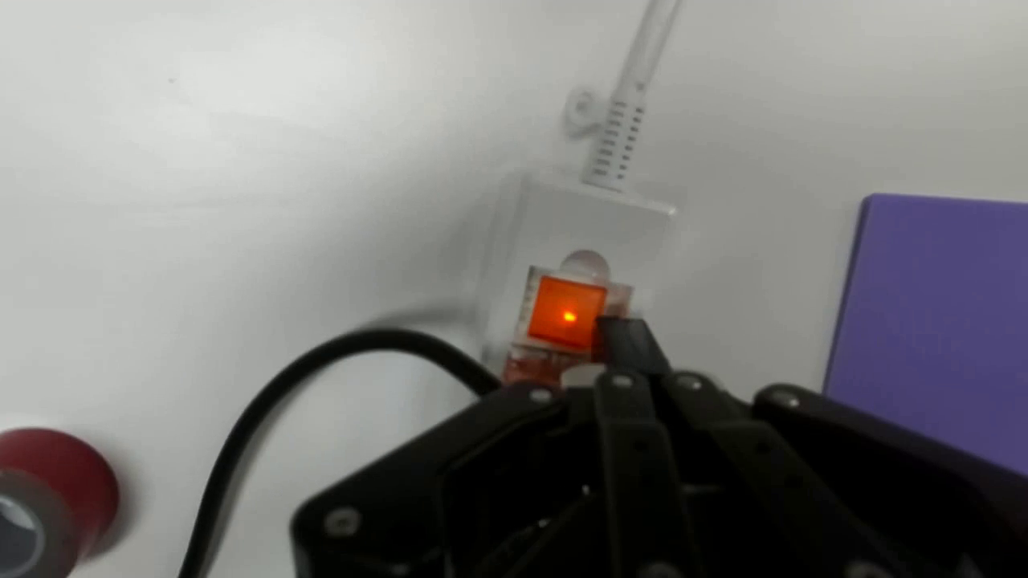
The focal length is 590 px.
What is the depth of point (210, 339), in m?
0.200
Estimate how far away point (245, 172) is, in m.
0.190
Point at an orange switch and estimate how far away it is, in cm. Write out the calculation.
Location: (569, 302)
Edges: (559, 343), (574, 282)
Size in the image = √((574 - 559)² + (343 - 282)²) = 63 px
Real size ≈ 2.0 cm
Distance = focal length · real size / size in the image = 590 · 2.0 / 63 = 18.7 cm
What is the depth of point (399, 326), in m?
0.209
